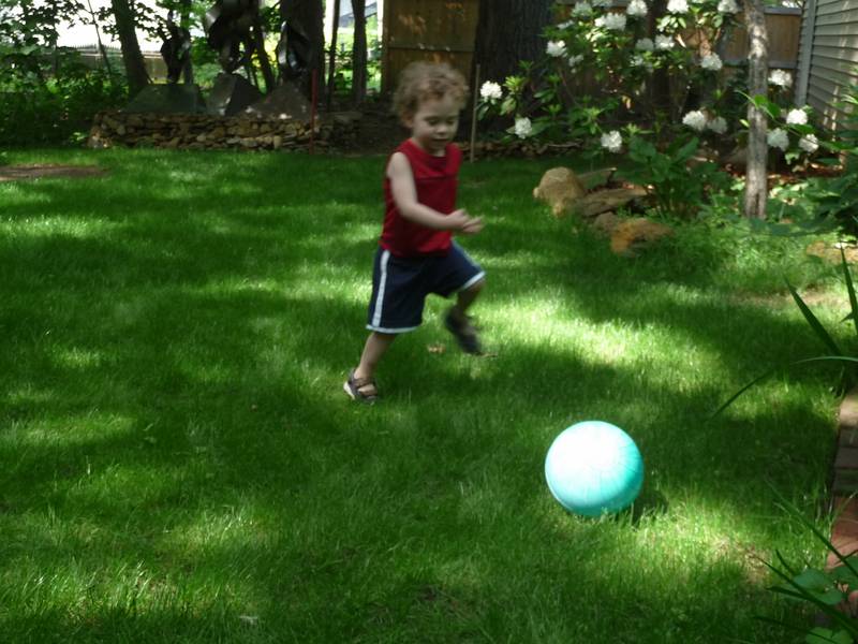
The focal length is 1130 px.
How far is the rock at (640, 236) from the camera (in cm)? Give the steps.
Endpoints: (611, 250), (667, 225)
Real span ≈ 38.0 cm
Span in pixels = √((667 - 611)² + (250 - 225)²) = 61 px
Distance = focal length · real span / span in pixels = 1130 · 38.0 / 61 = 703.9 cm
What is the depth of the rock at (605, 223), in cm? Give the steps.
Endpoints: (595, 217), (615, 227)
Real span ≈ 15.6 cm
Span in pixels = √((615 - 595)² + (227 - 217)²) = 22 px
Distance = focal length · real span / span in pixels = 1130 · 15.6 / 22 = 801.3 cm
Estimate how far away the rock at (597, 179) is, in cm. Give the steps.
Endpoints: (578, 178), (616, 169)
Real span ≈ 31.5 cm
Span in pixels = √((616 - 578)² + (178 - 169)²) = 39 px
Distance = focal length · real span / span in pixels = 1130 · 31.5 / 39 = 912.7 cm
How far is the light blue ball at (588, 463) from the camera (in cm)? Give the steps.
Endpoints: (544, 469), (644, 469)
Real span ≈ 31.1 cm
Span in pixels = 644 - 544 = 100 px
Distance = focal length · real span / span in pixels = 1130 · 31.1 / 100 = 351.4 cm
